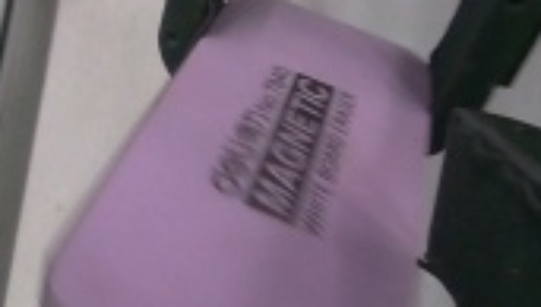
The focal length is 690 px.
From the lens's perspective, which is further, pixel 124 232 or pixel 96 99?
pixel 96 99

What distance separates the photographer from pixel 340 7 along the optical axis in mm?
244

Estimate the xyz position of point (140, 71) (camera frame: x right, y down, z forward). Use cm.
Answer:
(-4.5, -2.8, 23.4)

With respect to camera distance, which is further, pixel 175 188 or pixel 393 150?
pixel 393 150

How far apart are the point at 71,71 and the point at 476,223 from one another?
17.0 centimetres

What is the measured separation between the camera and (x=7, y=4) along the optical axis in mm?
206

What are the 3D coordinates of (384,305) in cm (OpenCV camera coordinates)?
(1.6, 2.1, 9.8)

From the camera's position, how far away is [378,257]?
4.11 inches

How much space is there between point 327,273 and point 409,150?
0.135 feet

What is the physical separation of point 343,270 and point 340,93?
4.8cm

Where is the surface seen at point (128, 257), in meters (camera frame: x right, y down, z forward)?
(-0.020, 0.015, 0.096)

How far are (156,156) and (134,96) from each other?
0.12 m

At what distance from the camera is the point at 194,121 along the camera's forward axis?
12.3 centimetres

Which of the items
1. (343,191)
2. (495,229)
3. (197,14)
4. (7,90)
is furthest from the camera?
(7,90)

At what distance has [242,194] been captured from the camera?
11.3 centimetres

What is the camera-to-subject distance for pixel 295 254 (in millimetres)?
107

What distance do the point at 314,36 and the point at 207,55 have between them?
0.097 feet

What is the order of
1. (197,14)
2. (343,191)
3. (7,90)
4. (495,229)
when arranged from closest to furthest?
(495,229)
(343,191)
(197,14)
(7,90)

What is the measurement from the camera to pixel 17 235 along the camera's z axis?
0.22m

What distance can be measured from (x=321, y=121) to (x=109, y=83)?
0.388ft

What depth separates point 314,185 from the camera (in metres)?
0.12

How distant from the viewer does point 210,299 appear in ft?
0.31

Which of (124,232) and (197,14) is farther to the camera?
(197,14)
